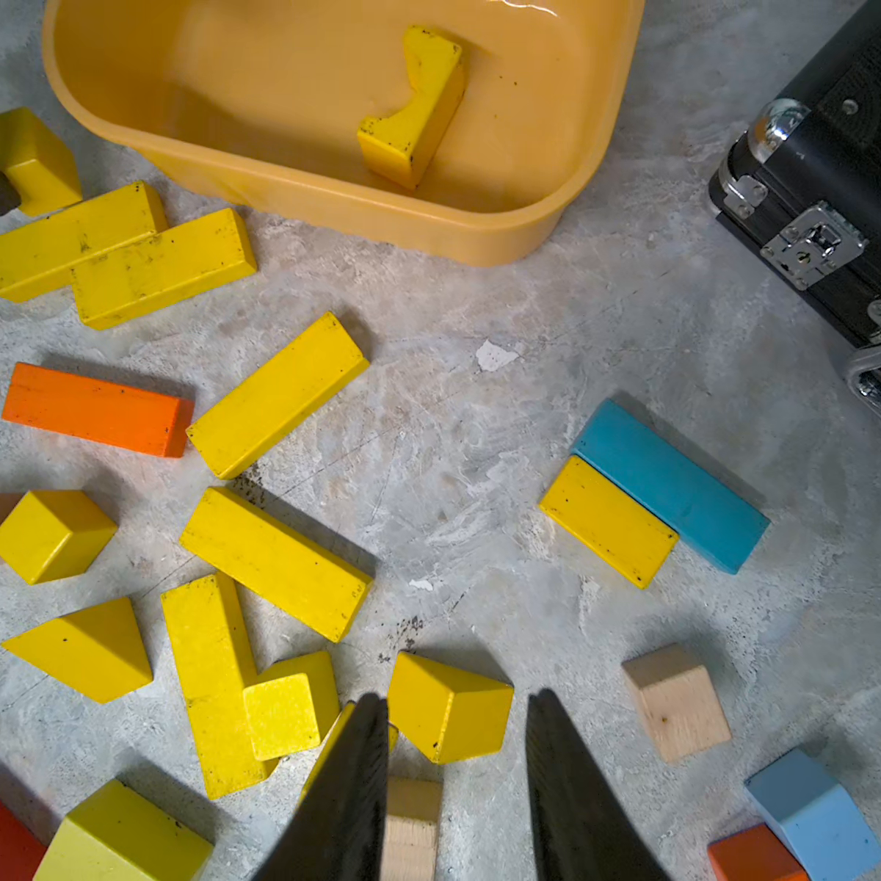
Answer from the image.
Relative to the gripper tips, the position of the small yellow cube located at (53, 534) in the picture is higher.
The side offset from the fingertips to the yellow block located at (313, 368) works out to 6.5 cm left.
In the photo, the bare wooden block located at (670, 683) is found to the right of the gripper.
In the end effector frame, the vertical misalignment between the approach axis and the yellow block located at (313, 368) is 0.7 cm up.
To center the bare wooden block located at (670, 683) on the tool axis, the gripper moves 9.5 cm right and 9.2 cm down.
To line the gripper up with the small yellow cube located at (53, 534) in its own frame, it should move 17.9 cm left and 5.0 cm down.
